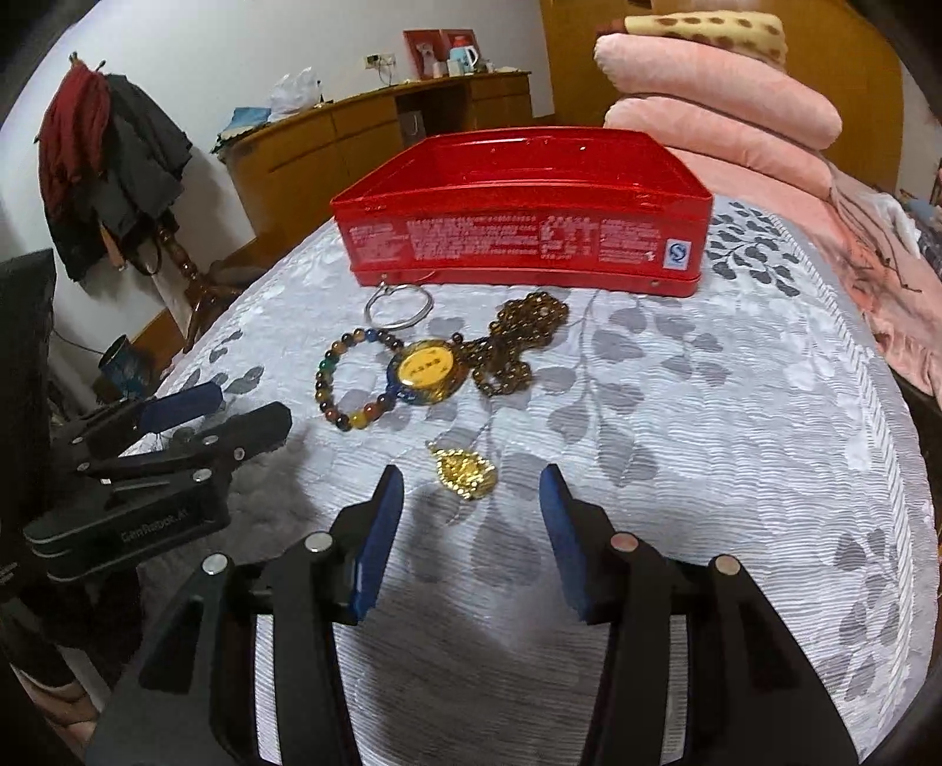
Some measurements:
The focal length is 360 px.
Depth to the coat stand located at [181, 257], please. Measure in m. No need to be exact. Its depth is about 1.05 m.
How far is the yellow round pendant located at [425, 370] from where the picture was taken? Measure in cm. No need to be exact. Looks like 17 cm.
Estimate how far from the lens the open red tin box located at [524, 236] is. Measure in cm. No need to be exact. 20 cm or so.
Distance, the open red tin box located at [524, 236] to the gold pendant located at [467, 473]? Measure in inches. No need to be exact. Roughly 5 in.
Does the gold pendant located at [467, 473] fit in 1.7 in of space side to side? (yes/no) yes
